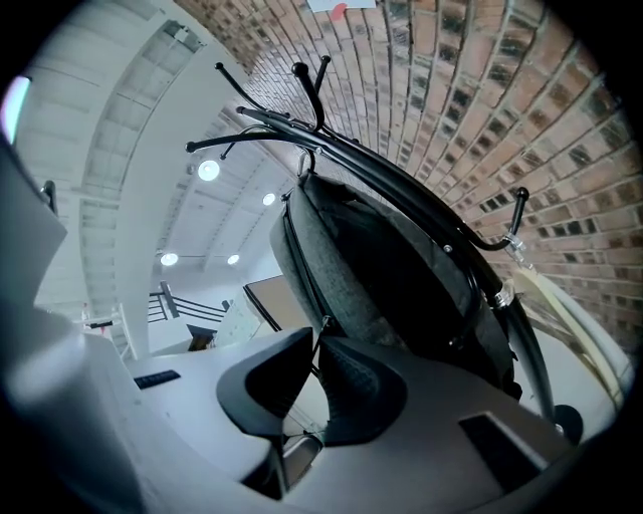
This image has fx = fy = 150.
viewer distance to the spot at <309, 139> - 22 cm
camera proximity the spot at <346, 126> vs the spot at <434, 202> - the spot at <434, 202>
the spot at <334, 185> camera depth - 16 cm
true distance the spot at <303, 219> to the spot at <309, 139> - 19 cm
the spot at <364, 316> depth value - 10 cm
